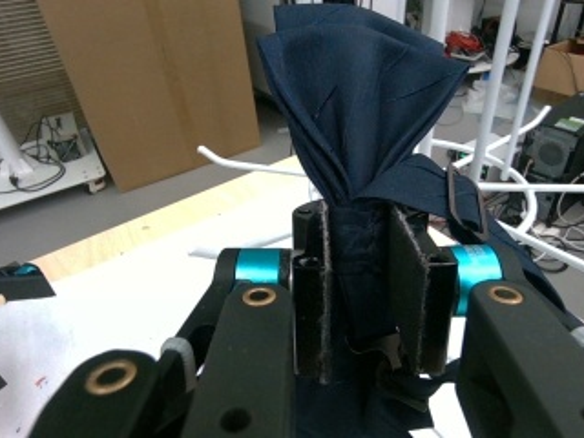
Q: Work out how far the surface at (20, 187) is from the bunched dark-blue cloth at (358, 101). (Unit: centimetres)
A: 218.2
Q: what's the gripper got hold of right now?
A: a bunched piece of dark blue fabric
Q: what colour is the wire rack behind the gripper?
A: the rack is white.
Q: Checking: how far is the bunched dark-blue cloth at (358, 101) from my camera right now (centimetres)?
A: 9.6
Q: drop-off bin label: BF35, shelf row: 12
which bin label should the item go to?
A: it should go to the bin labelled BF35.
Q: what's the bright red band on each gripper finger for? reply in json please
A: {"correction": "the bands on the gripper fingers are teal, not red", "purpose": "not clear from the photo"}
